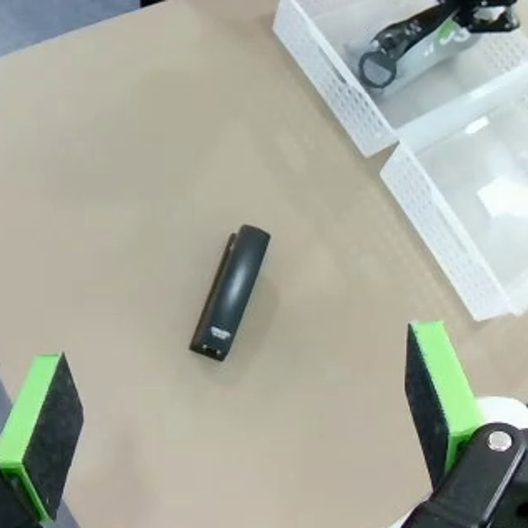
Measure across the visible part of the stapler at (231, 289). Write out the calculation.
Actual size ≈ 11.8 cm
Opposite edges: (207, 355), (254, 227)
Size in pixels = √((254 − 207)² + (355 − 227)²) = 136 px
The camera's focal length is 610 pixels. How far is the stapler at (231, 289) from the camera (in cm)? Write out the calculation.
Depth = focal length × actual size ÷ size in pixels = 610 × 11.8 ÷ 136 = 52.9 cm
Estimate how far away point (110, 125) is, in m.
0.605
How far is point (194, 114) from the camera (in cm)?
62.7
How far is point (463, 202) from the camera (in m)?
0.642
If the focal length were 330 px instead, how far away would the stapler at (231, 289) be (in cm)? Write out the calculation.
Depth = focal length × actual size ÷ size in pixels = 330 × 11.8 ÷ 136 = 28.6 cm
